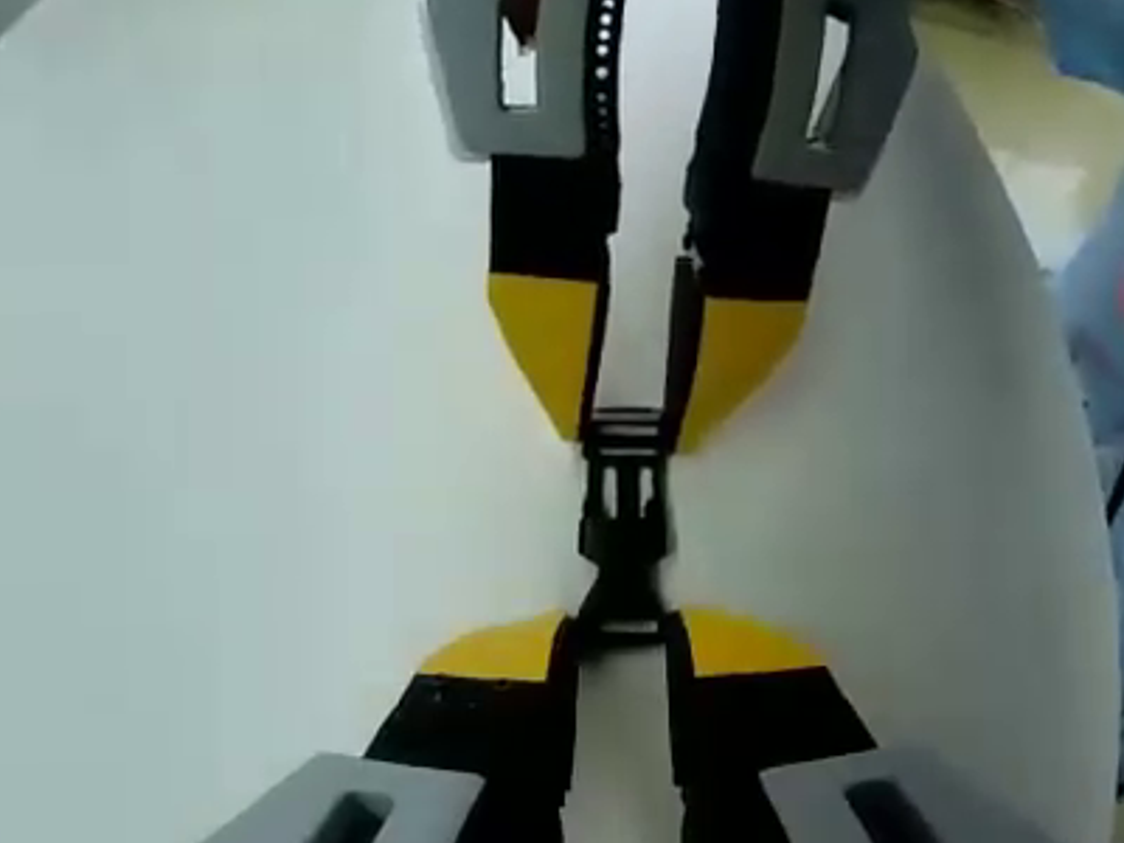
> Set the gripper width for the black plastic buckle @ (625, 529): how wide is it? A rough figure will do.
2 cm
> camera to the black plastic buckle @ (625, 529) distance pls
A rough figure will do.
13 cm
